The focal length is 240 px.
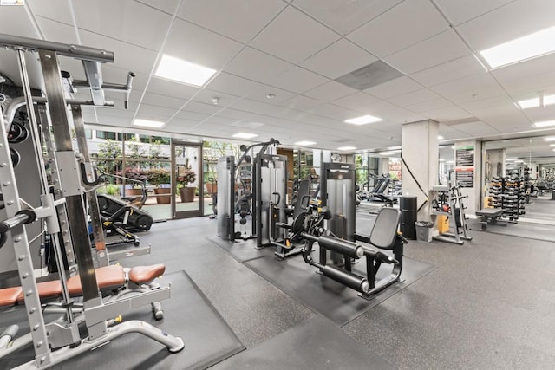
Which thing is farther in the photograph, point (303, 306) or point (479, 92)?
point (479, 92)

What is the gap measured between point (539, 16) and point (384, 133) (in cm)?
490

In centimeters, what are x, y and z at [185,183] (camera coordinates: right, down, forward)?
(-309, -6, 789)

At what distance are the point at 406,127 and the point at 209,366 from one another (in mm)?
5991

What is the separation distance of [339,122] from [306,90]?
2.24 m

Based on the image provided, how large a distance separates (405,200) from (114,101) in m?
6.09

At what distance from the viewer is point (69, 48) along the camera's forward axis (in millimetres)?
1520

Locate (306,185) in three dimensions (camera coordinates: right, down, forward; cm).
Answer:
(58, 0, 474)

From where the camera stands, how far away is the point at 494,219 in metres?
6.79

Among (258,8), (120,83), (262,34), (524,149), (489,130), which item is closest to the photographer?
(258,8)

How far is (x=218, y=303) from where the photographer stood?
2.60 metres

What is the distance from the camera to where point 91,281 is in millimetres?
1649

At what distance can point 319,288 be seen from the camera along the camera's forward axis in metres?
2.92

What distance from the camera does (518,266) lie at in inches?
142

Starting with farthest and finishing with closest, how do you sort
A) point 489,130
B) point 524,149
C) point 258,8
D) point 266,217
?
point 524,149 → point 489,130 → point 266,217 → point 258,8

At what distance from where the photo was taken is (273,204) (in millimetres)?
4695

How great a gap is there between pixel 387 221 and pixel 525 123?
5393 millimetres

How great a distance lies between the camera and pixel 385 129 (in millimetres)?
6309

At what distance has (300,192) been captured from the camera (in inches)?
187

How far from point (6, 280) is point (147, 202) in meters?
5.77

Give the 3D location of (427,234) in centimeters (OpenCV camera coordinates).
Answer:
(320, 105, 501)

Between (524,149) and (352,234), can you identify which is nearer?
(352,234)
